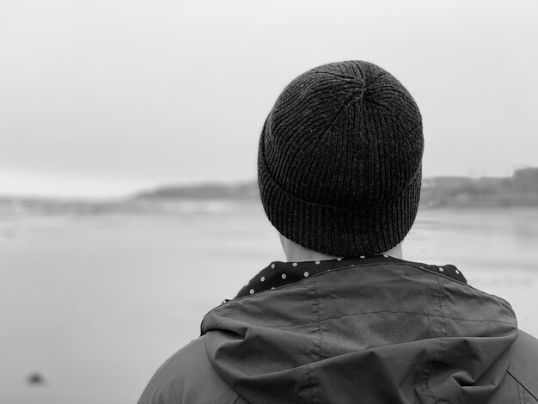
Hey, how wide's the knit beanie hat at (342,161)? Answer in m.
0.19 meters.
